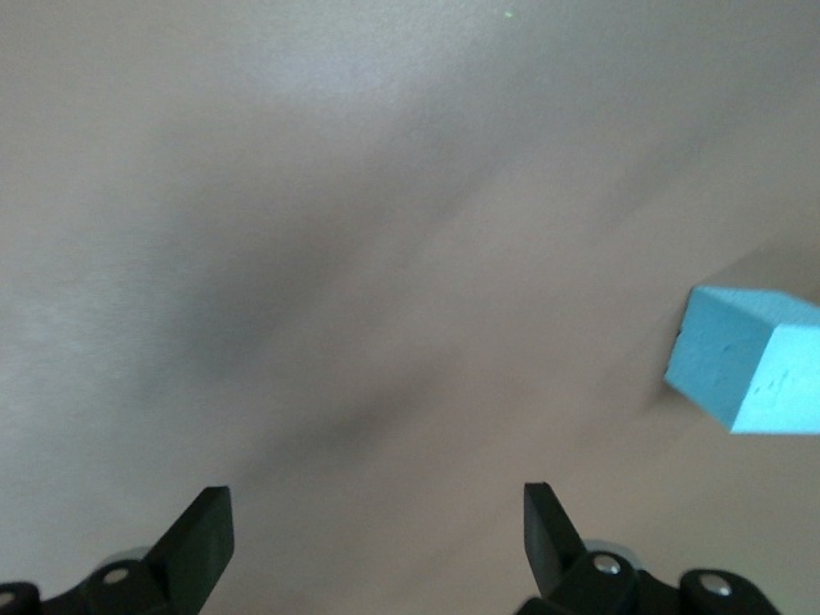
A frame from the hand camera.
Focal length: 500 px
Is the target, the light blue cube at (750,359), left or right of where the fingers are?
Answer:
Right
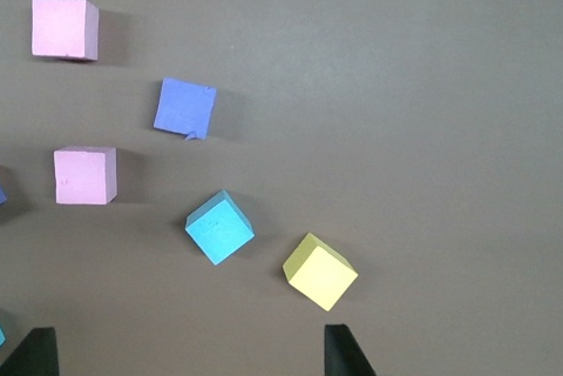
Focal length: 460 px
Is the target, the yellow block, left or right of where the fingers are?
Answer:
Right
